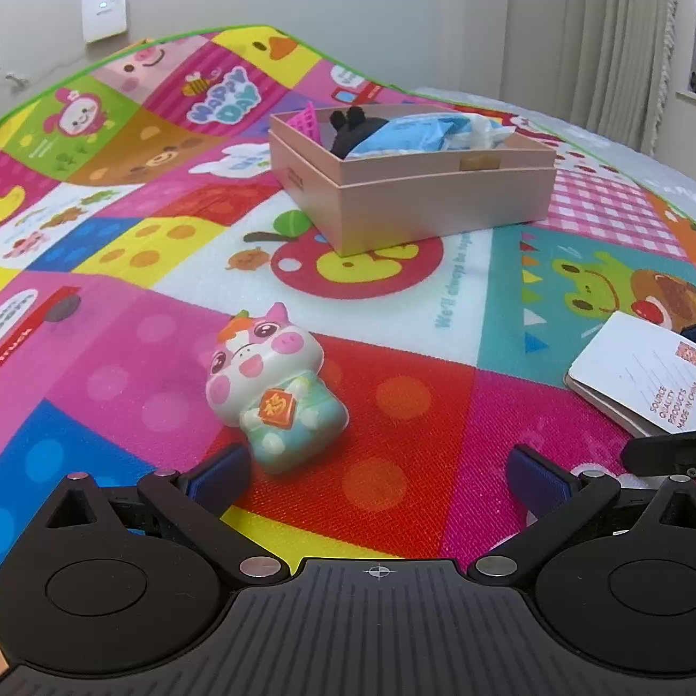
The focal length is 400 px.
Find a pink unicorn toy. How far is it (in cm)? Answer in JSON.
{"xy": [264, 387], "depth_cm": 13.8}
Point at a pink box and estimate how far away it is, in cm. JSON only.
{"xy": [369, 204], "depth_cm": 24.5}
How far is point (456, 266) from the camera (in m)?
0.258
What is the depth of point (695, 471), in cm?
11.2
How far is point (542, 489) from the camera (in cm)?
10.8
